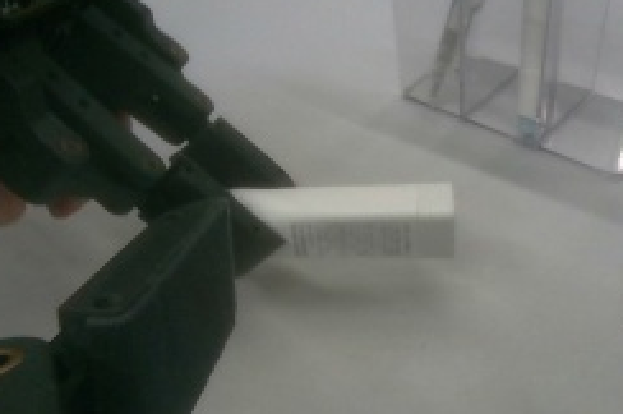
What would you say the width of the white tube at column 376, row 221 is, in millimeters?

~23 millimeters

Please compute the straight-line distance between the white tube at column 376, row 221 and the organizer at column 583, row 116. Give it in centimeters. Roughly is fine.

~11 centimeters

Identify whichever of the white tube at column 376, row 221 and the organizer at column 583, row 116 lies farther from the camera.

The organizer

